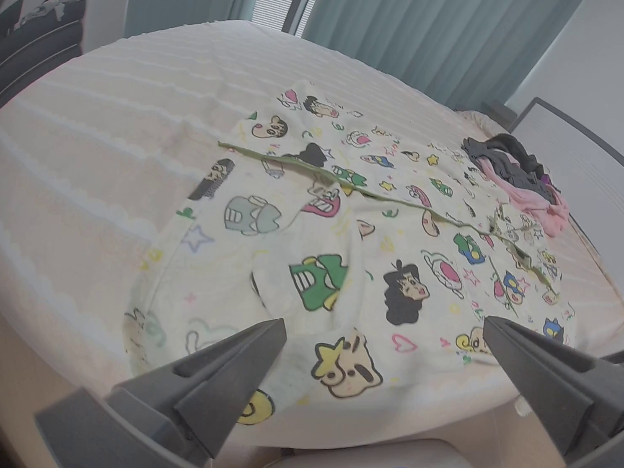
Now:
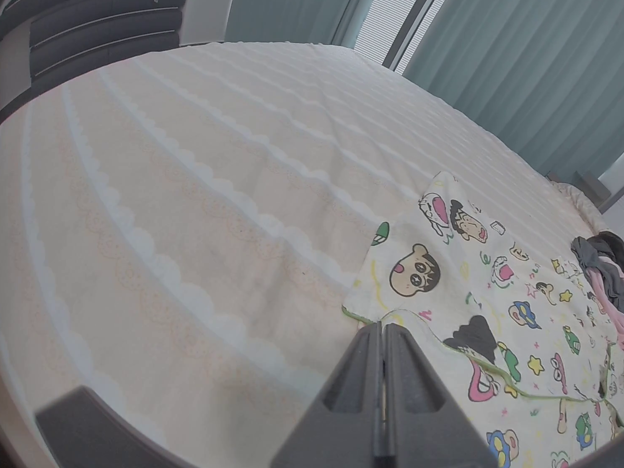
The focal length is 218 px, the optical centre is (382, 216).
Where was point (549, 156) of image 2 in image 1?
[454, 91]
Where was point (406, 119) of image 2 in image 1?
[290, 64]
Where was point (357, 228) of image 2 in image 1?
[233, 116]
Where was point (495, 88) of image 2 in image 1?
[391, 35]
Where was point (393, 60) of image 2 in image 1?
[292, 25]
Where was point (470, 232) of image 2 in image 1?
[323, 112]
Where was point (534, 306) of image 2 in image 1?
[393, 160]
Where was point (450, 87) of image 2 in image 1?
[349, 41]
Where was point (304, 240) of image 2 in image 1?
[198, 121]
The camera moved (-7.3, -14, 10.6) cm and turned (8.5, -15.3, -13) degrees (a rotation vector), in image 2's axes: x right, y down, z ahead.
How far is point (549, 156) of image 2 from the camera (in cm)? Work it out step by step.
In image 1: (454, 91)
Lens distortion: too large to triangulate
Depth ≈ 133.6 cm
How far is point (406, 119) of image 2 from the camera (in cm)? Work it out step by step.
In image 1: (290, 64)
Lens distortion: too large to triangulate
Depth ≈ 50.0 cm
